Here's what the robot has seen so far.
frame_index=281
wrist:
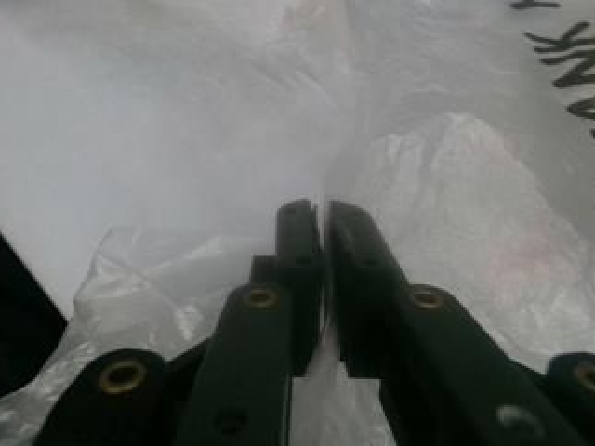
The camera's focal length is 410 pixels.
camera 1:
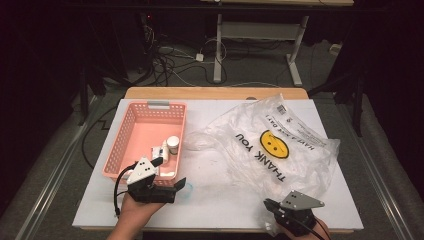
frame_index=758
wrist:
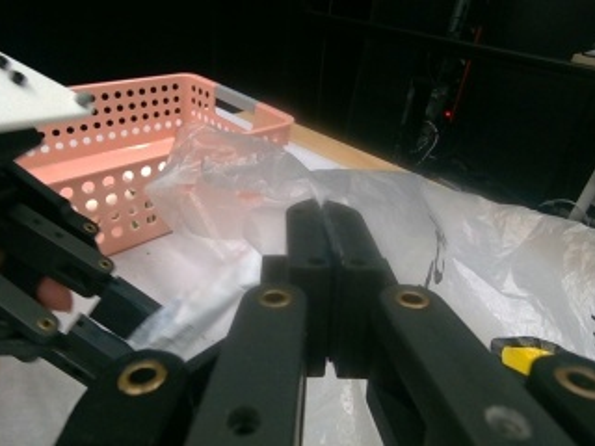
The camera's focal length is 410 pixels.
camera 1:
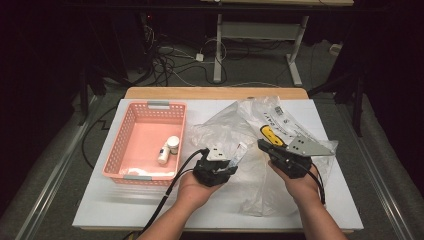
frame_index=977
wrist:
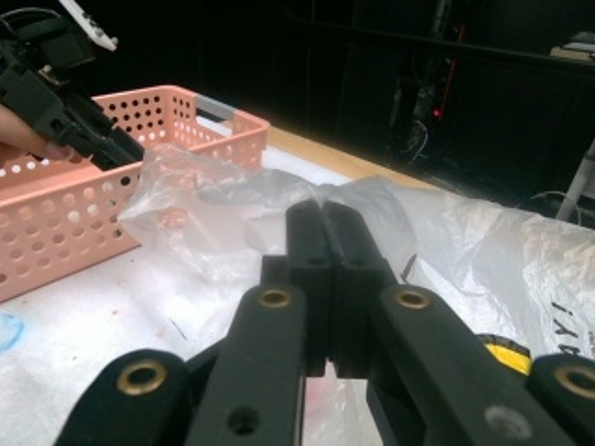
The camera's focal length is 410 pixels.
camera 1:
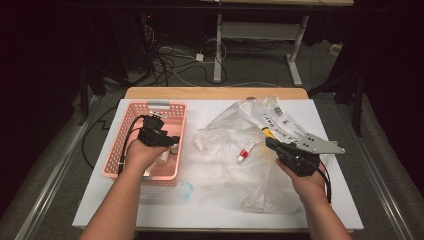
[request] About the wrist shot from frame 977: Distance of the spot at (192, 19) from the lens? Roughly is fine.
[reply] 140 cm
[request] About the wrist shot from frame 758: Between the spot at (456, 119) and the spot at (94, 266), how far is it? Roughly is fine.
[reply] 200 cm
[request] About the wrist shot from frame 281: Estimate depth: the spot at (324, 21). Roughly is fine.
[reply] 20 cm
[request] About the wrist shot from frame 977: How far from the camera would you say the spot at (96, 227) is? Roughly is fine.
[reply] 33 cm
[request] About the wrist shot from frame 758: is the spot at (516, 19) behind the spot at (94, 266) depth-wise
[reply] Yep
